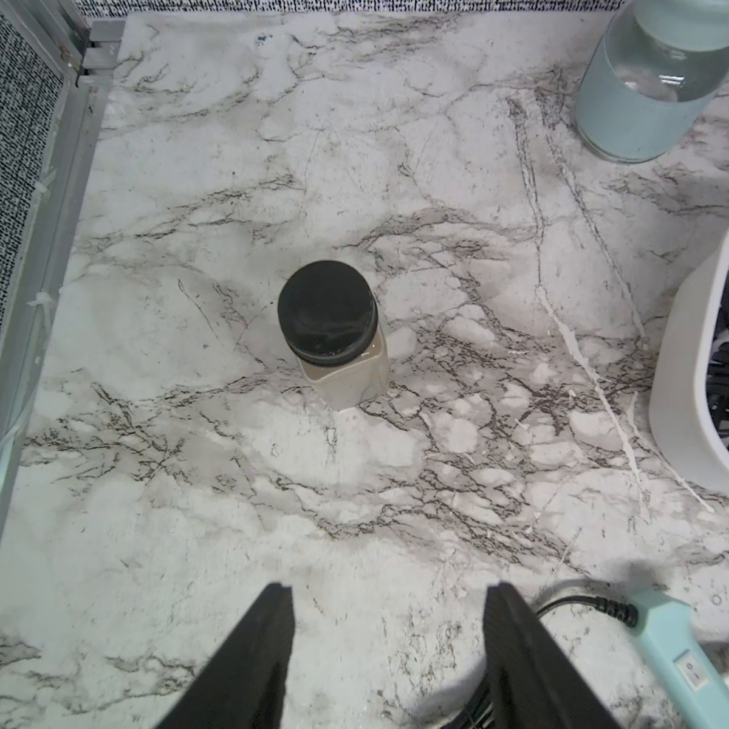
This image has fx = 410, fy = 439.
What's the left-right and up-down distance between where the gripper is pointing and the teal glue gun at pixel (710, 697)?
6.6 inches to the right and 5.7 inches down
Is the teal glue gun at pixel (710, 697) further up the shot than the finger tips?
no
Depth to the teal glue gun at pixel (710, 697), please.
8.2 inches
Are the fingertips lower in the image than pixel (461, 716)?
no
